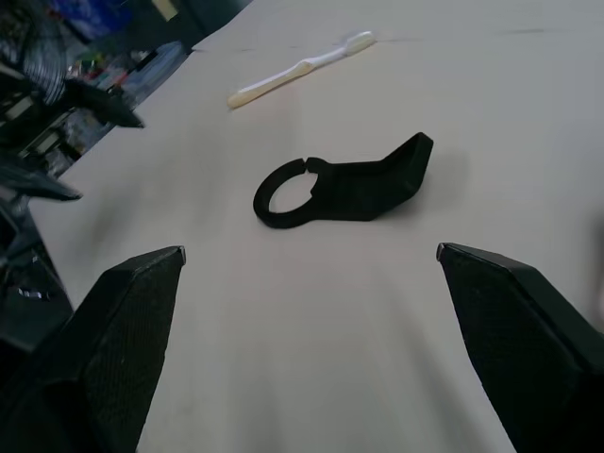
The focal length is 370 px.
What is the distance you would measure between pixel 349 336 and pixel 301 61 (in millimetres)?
337

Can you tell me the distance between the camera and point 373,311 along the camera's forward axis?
7.86 inches

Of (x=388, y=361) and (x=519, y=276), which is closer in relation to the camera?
(x=519, y=276)

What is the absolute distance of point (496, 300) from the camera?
0.248ft

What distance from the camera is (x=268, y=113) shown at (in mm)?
413

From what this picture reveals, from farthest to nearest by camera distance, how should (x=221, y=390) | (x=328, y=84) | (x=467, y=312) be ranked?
(x=328, y=84) → (x=221, y=390) → (x=467, y=312)

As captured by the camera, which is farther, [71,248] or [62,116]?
[71,248]

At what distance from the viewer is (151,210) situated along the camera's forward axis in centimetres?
39.0

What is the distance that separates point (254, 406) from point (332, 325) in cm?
6.0

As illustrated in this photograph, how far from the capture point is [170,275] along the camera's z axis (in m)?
0.093

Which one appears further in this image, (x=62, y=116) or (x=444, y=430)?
(x=62, y=116)

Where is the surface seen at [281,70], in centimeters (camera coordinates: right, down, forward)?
(-1.9, -20.1, 47.8)

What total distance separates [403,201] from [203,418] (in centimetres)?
16.8

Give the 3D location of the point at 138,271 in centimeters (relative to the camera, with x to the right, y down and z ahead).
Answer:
(-3.2, 0.9, 7.6)

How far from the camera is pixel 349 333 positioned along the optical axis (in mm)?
198

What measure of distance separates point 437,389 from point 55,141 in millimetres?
258

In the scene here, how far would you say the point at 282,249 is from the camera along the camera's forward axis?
0.863 feet

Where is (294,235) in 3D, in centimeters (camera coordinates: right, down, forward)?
(-0.1, 0.7, 26.7)

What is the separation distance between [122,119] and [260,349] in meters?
0.222

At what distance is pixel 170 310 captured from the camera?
0.094 metres

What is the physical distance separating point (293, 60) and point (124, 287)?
466 mm

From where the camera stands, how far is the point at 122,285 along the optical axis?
0.234ft

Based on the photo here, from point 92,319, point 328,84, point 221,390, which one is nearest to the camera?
point 92,319
